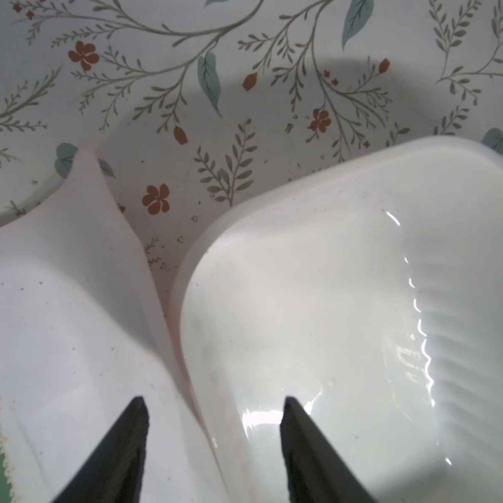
Prompt: Determine whether the curled white sheet at (54, 283) is within 6 centimeters of the end-effector fingertips. True or false?
Response: False.

